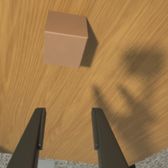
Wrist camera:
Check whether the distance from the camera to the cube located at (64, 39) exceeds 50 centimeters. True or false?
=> false
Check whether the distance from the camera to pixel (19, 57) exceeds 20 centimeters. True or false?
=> true
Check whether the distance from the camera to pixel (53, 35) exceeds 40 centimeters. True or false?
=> false
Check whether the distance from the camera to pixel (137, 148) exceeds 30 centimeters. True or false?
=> true
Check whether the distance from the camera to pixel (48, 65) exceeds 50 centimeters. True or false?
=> false
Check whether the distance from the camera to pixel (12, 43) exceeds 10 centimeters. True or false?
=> true
